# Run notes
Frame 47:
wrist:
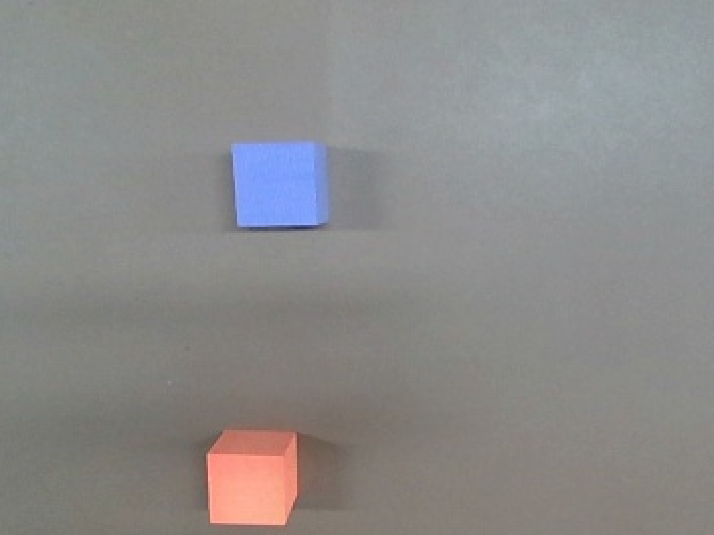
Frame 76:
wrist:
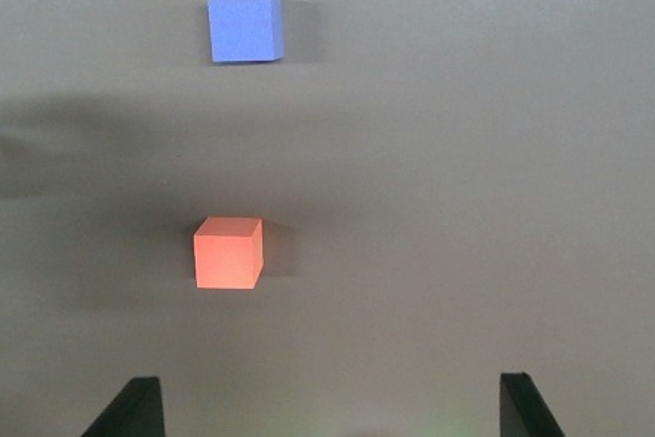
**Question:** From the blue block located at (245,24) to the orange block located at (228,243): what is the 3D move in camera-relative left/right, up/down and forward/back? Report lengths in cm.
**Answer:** Left by 3.0 cm / down by 21.4 cm / forward by 5.9 cm.

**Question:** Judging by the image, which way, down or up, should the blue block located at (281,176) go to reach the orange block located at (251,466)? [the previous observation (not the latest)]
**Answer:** Down.

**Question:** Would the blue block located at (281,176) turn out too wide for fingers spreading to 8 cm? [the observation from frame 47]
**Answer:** Nope.

